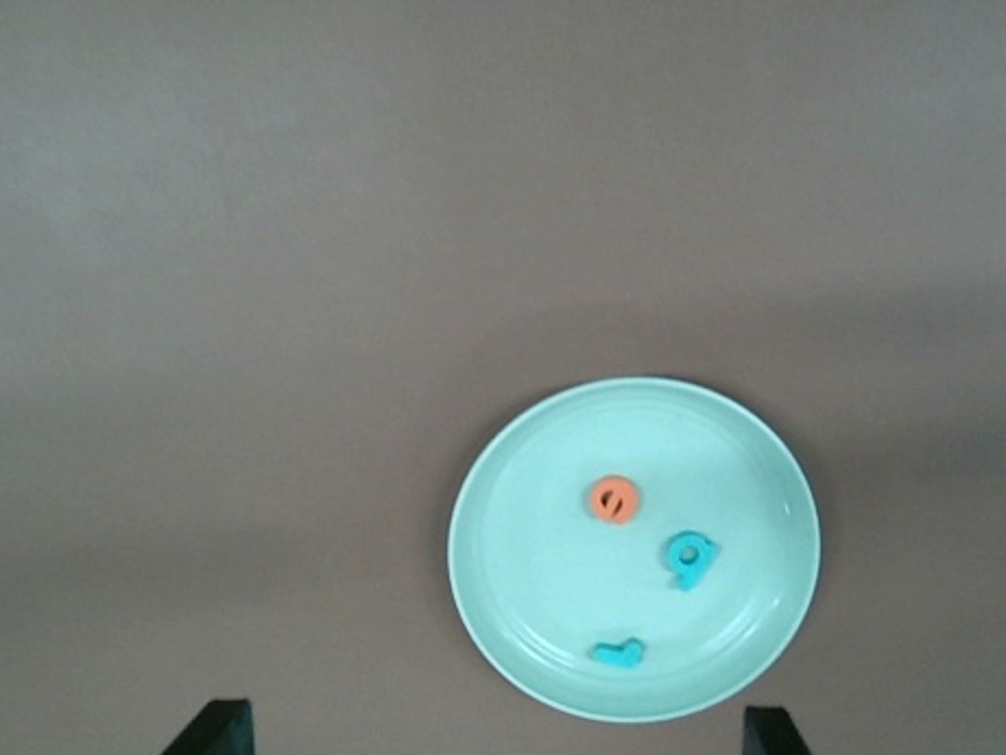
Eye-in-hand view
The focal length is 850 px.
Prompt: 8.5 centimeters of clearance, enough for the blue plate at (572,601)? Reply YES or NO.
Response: NO.

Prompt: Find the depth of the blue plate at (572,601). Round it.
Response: 48 centimeters.

